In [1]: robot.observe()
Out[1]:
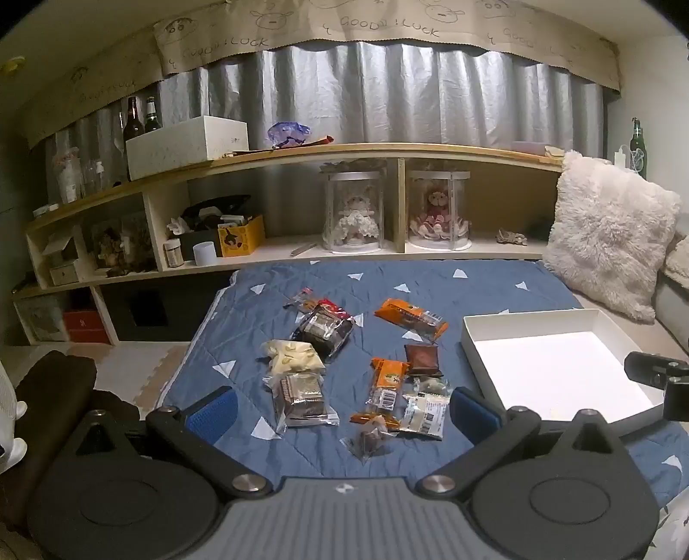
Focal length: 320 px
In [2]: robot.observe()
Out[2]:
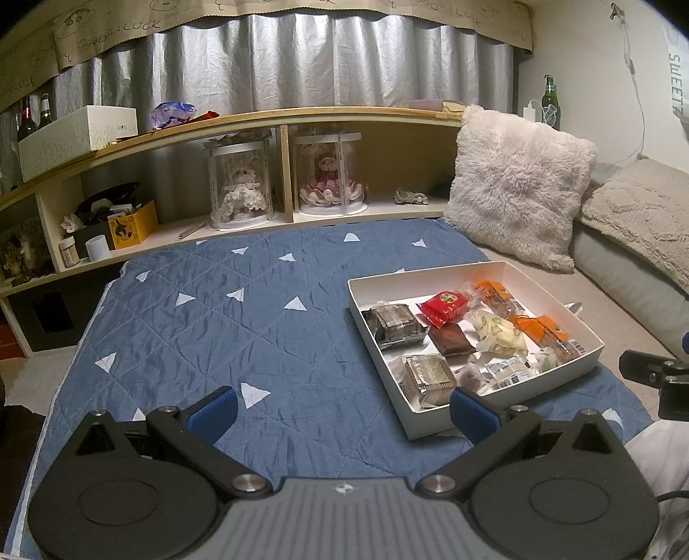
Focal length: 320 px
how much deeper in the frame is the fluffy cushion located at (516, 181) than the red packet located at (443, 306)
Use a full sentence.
Measured from the camera, the fluffy cushion located at (516, 181) sits behind the red packet located at (443, 306) by 14.2 centimeters.
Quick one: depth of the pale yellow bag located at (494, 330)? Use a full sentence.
The range from the camera to the pale yellow bag located at (494, 330) is 41.4 centimeters.
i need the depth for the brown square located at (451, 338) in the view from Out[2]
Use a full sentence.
The brown square located at (451, 338) in the view from Out[2] appears at a camera distance of 43.6 centimeters.
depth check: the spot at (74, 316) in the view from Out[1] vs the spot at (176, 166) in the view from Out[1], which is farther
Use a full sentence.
In terms of distance to the camera, between the spot at (74, 316) in the view from Out[1] and the spot at (176, 166) in the view from Out[1] the larger belongs to the spot at (74, 316) in the view from Out[1].
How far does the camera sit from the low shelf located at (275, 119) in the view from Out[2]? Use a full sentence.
The z-distance from the camera to the low shelf located at (275, 119) in the view from Out[2] is 63.1 centimeters.
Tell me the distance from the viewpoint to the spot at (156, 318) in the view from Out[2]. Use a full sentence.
Measured from the camera, the spot at (156, 318) in the view from Out[2] is 47.7 centimeters away.
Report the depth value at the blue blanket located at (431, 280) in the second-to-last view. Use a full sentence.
Looking through the camera, the blue blanket located at (431, 280) in the second-to-last view is about 72.3 centimeters away.
